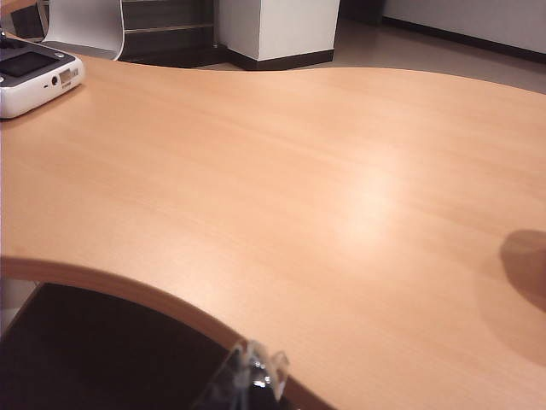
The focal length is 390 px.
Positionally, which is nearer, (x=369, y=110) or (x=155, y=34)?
(x=369, y=110)

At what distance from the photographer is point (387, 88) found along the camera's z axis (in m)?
0.686

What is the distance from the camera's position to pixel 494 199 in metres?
0.409

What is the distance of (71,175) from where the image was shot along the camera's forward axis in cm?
40.1

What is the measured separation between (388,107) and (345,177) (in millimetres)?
239

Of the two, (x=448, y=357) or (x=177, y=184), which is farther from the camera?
(x=177, y=184)

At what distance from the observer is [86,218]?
13.58 inches

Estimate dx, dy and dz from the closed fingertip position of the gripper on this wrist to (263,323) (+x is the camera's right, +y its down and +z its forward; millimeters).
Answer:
(-2, 42, 170)

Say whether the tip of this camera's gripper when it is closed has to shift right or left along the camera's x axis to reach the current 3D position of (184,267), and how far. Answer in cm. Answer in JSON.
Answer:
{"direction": "left", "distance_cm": 6.6}

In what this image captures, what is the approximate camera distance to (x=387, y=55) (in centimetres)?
385.1

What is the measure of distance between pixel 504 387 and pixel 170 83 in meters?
0.612

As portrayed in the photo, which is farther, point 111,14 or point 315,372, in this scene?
point 111,14

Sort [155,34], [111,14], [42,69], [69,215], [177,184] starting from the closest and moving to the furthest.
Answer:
1. [69,215]
2. [177,184]
3. [42,69]
4. [111,14]
5. [155,34]

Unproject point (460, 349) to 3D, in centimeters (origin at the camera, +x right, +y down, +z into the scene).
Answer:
(11.8, 9.5, 25.6)

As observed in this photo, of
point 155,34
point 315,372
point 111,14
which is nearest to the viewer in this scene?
point 315,372

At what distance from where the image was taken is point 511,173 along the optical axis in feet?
1.497

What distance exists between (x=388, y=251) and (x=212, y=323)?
160 mm

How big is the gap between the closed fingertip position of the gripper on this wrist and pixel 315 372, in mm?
159

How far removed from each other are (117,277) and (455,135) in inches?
18.25

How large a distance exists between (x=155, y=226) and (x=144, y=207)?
33 millimetres

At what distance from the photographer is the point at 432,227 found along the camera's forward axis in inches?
14.34

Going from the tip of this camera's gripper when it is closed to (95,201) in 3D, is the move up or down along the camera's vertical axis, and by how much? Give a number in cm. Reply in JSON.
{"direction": "up", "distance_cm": 4.3}

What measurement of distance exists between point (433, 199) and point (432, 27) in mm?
5275

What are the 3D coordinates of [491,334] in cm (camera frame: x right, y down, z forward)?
(14.5, 8.8, 26.8)

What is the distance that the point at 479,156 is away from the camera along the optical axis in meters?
0.488

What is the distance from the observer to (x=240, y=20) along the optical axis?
3.246m

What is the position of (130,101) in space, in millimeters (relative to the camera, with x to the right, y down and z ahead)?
(-221, -155, 577)
